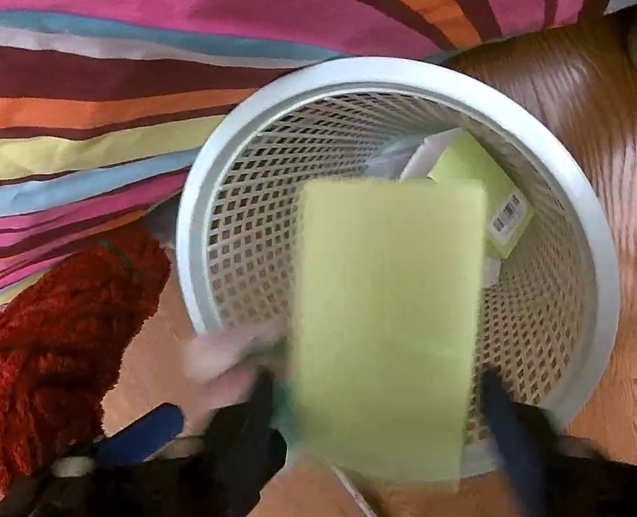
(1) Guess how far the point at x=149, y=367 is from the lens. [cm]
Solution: 78.6
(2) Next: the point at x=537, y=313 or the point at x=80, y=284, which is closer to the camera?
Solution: point at x=537, y=313
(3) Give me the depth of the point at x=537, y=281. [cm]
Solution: 24.0
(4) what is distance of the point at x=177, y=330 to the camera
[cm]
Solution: 67.5
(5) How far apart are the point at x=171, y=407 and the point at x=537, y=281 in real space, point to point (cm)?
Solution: 24.6
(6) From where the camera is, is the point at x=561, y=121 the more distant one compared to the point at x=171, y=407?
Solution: yes
